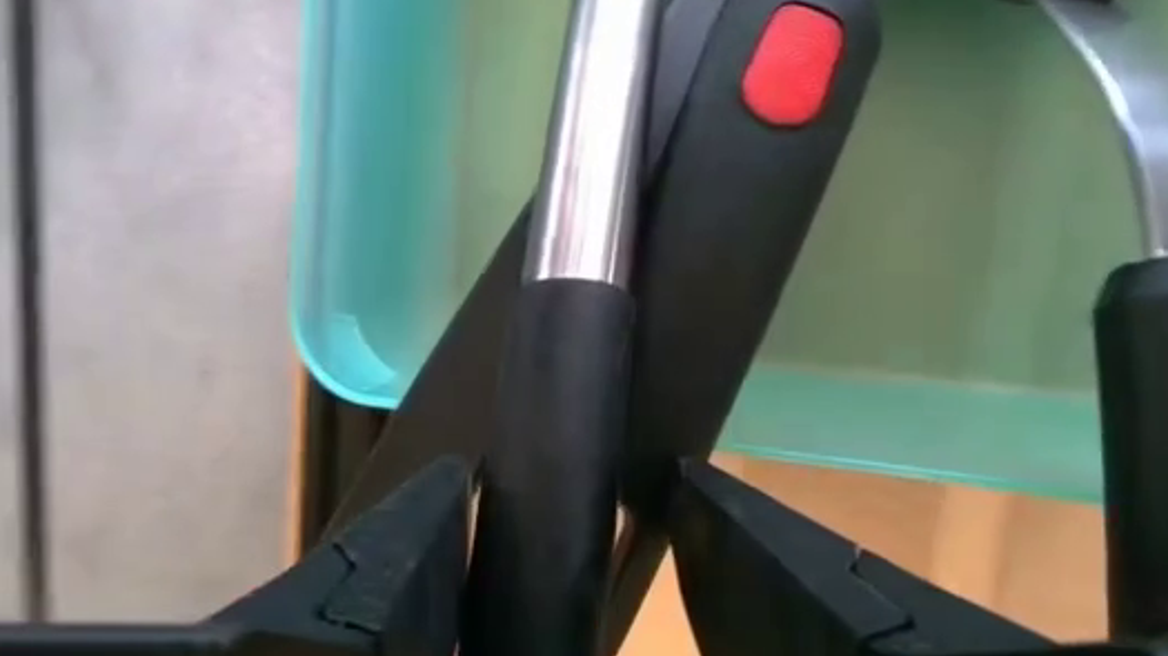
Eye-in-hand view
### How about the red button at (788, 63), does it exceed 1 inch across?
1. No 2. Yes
1

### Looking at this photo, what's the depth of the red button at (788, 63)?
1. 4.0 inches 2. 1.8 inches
1

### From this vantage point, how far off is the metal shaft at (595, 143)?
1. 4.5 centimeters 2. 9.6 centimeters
2

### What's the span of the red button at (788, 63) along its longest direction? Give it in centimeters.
1.7 centimeters

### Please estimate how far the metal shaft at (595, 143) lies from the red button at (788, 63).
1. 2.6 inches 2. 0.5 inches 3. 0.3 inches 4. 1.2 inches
4

